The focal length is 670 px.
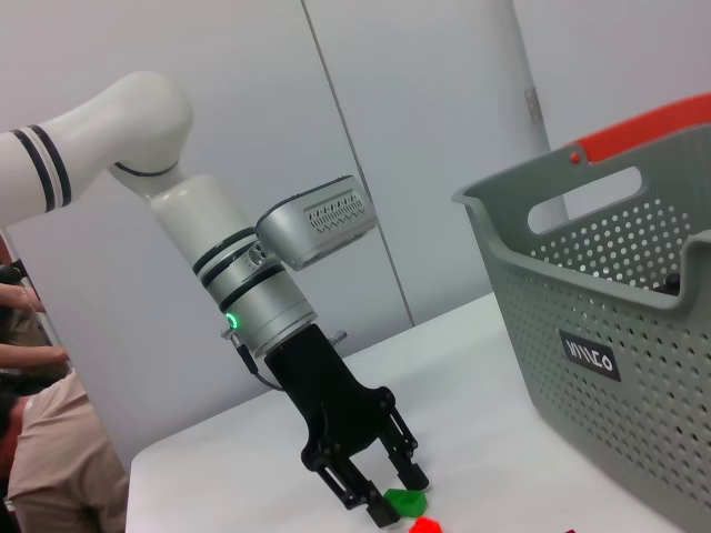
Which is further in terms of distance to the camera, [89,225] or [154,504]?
[89,225]

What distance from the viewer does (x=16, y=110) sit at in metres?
0.73

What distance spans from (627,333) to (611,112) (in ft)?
1.55

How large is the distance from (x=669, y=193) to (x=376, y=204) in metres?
0.37

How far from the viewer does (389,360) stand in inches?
31.07

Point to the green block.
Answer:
(402, 502)

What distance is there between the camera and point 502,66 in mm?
872

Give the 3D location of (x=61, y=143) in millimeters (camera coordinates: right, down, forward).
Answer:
(-207, -87, 468)

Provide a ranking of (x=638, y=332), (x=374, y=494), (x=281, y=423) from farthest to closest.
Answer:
1. (x=281, y=423)
2. (x=374, y=494)
3. (x=638, y=332)

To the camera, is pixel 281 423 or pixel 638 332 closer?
pixel 638 332

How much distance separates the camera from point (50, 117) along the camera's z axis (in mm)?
744

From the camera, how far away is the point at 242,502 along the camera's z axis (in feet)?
1.95

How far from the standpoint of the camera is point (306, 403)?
0.48 m

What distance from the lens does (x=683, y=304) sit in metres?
0.30

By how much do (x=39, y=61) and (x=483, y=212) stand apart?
1.746 feet

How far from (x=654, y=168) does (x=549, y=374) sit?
0.761 ft

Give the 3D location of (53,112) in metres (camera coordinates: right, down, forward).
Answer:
(-0.337, -0.172, 0.743)

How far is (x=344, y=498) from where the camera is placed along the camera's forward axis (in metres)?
0.48
